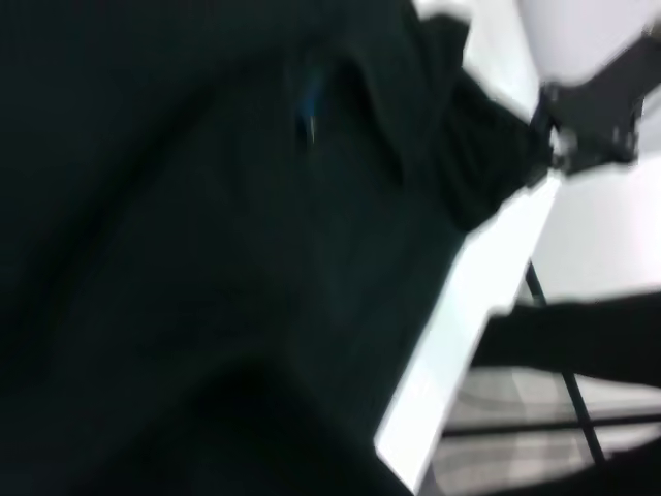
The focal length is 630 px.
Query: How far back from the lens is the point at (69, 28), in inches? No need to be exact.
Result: 9 in
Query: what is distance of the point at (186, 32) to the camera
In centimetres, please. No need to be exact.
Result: 28 cm
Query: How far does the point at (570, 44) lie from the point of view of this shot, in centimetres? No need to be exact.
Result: 76 cm
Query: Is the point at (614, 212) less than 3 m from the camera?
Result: yes
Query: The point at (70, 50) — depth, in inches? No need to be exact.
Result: 9 in
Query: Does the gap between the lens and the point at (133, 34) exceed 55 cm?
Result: no
